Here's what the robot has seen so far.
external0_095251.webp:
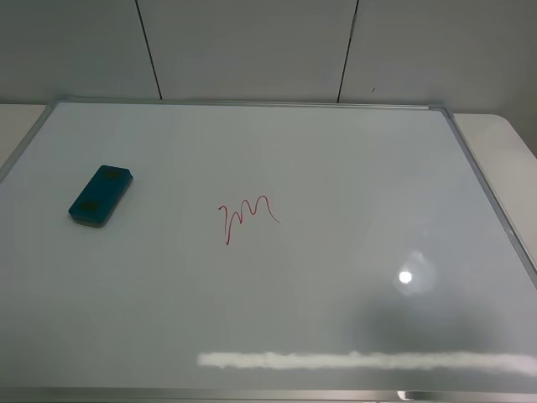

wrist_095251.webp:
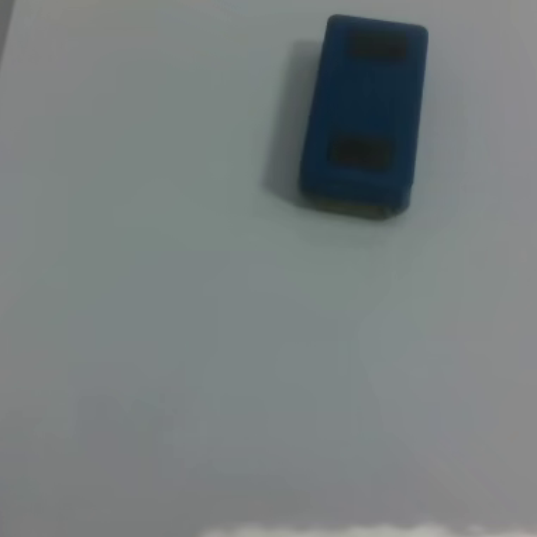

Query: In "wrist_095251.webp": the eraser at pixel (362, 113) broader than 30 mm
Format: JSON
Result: {"answer": true}
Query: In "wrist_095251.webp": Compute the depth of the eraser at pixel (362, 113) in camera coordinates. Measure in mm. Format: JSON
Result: {"answer_mm": 430}
